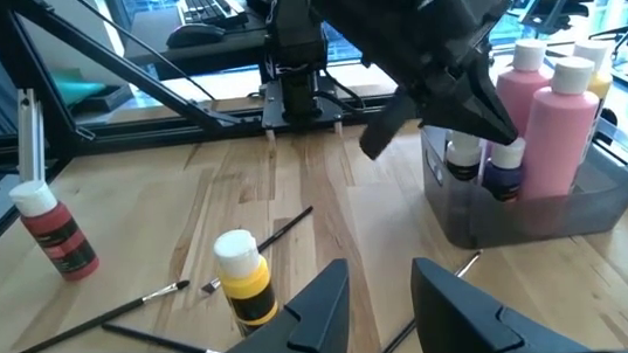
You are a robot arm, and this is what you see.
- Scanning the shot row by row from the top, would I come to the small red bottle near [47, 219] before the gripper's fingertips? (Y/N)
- Y.
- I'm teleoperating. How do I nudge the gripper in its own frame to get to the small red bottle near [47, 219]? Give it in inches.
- The hand-frame displacement from the fingertips to the small red bottle near [47, 219] is 10.9 in to the left, 2.7 in down and 8.2 in forward.
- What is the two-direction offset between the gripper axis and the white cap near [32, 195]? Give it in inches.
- The alignment correction needed for the white cap near [32, 195] in the gripper's frame is 11.0 in to the left and 1.8 in down.
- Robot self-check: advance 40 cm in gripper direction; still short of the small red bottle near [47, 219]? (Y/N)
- N
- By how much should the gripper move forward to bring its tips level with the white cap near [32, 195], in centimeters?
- In the gripper's forward direction, the gap from the tips to the white cap near [32, 195] measures 20.3 cm.
